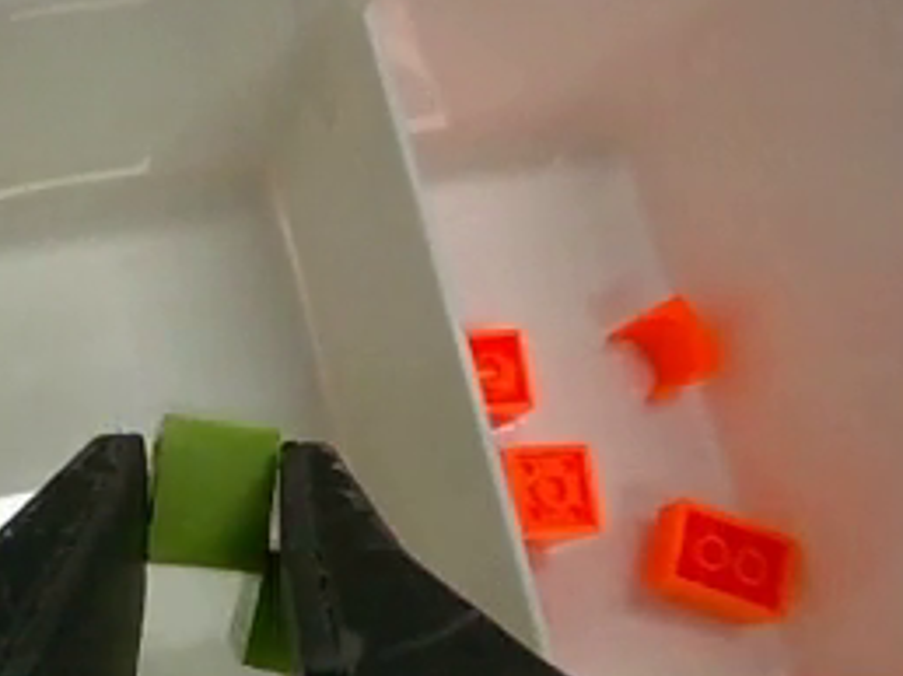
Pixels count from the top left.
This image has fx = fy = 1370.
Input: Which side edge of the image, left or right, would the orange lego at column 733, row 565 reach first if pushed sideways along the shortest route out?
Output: right
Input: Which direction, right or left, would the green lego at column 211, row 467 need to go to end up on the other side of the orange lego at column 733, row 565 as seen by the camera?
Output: right
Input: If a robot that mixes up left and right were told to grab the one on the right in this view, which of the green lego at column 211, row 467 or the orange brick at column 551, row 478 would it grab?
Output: the green lego
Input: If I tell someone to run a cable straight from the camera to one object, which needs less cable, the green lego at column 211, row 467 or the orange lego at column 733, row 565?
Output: the green lego
